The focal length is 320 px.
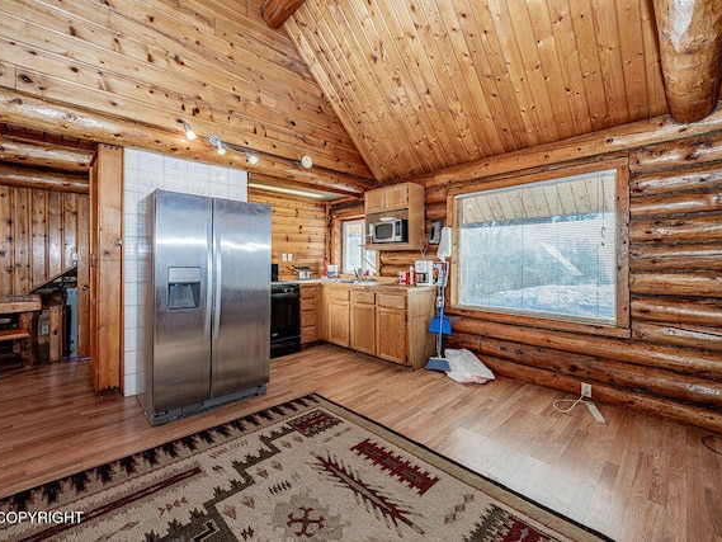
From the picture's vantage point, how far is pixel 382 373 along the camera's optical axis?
13.0ft

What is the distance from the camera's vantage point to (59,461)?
2.11 m

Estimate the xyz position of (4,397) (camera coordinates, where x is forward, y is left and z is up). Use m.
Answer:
(3.05, 3.52, -1.25)

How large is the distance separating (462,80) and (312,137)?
2.04 metres

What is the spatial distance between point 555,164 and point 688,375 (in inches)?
89.2

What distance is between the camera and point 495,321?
403 cm

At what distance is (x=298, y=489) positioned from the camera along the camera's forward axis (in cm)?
194

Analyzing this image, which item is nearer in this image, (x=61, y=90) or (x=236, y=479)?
(x=236, y=479)

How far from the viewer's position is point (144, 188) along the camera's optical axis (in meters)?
3.25

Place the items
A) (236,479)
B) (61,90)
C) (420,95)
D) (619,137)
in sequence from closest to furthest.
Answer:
(236,479)
(61,90)
(619,137)
(420,95)

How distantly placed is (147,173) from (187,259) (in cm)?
128

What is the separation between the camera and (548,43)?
9.39 ft

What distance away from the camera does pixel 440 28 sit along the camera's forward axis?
310 centimetres

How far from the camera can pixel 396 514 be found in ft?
5.84

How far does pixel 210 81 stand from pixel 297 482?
12.6ft

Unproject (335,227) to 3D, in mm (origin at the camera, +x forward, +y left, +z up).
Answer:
(6398, 519, 851)

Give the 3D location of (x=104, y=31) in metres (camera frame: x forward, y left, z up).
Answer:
(2.78, 2.28, 2.12)

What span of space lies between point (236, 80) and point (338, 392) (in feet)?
11.9

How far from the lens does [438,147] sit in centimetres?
429

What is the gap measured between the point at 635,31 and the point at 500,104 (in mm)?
1106

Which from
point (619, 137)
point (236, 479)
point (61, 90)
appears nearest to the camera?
point (236, 479)

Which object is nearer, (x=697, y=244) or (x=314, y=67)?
(x=697, y=244)

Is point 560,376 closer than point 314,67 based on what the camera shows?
Yes
